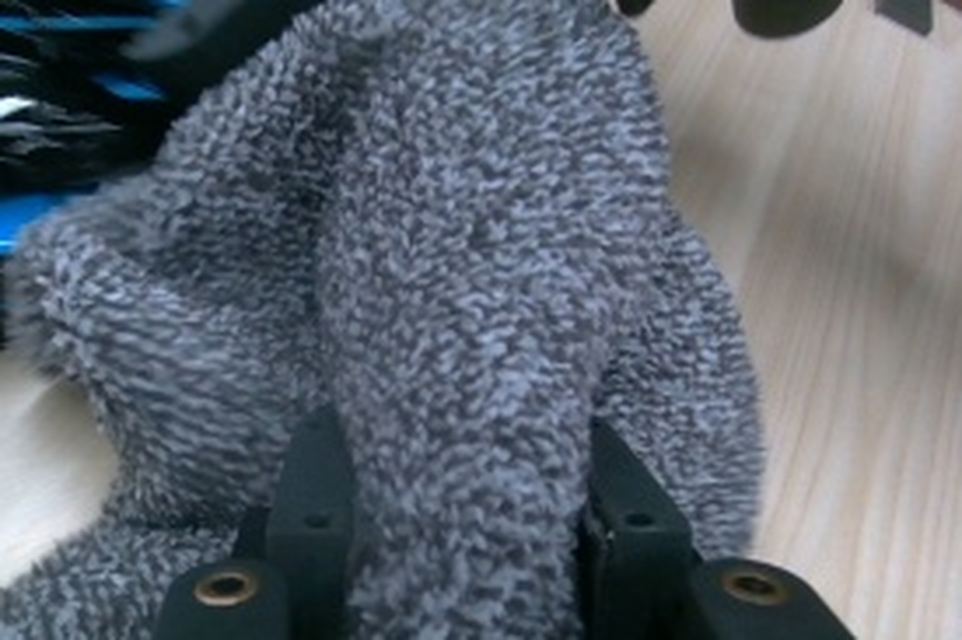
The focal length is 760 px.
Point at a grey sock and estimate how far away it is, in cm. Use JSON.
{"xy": [456, 316], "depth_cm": 7.6}
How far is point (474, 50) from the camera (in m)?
0.089
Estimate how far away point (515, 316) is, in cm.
7.4
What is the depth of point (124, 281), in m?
0.092
